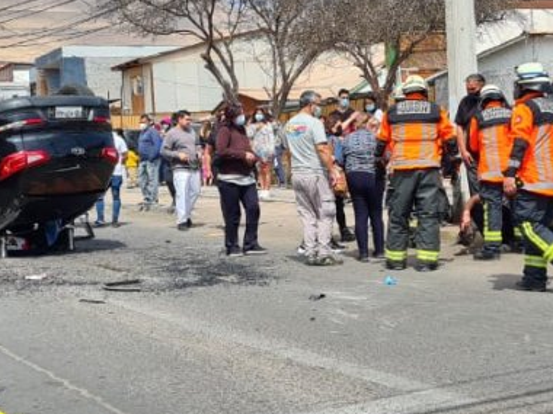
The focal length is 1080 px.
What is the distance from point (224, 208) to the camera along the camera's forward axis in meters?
12.6

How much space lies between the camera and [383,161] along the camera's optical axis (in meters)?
11.6

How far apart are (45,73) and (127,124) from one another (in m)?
19.1

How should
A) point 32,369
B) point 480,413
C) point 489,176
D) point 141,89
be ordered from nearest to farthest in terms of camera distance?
1. point 480,413
2. point 32,369
3. point 489,176
4. point 141,89

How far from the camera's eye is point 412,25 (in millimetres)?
34014

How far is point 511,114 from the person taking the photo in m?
10.0

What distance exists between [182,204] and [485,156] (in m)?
7.08

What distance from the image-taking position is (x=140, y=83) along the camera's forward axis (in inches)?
2254

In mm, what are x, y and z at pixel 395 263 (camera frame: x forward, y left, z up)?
(10953, -1212, -578)

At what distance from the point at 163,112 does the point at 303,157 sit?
1720 inches

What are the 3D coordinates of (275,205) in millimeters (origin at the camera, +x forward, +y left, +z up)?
(20886, 10, 31)

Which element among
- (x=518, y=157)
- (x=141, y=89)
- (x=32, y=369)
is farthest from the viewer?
(x=141, y=89)

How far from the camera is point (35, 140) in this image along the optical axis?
39.6ft

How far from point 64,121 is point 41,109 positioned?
299 millimetres

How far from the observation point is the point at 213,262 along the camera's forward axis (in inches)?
484

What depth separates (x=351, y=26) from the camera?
34.1 metres

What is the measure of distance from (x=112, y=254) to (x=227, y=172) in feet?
6.62

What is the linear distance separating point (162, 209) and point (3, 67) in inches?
2324

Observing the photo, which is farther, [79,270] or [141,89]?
[141,89]

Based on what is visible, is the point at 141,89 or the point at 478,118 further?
the point at 141,89

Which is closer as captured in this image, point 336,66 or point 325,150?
point 325,150

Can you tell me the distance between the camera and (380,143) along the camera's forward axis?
11.4 m

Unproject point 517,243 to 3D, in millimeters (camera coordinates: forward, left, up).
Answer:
(12274, -2770, -418)
